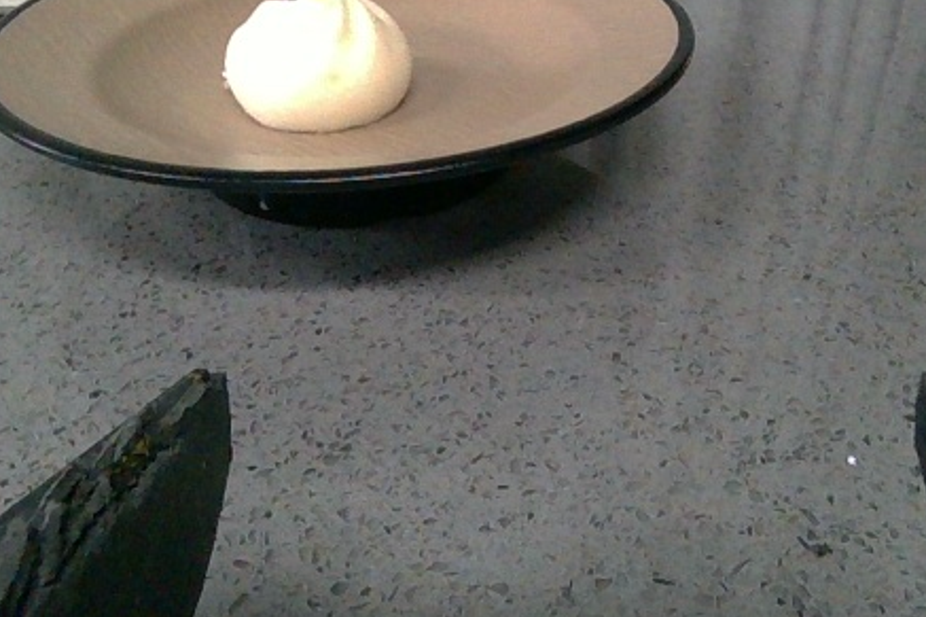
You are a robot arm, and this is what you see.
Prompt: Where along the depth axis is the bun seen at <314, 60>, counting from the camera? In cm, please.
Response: 24.5

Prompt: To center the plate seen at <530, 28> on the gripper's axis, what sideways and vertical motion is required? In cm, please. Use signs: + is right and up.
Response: (0.8, -3.3)

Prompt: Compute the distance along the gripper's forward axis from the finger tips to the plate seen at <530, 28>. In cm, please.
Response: 23.8

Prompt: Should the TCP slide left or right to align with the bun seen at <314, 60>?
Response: left

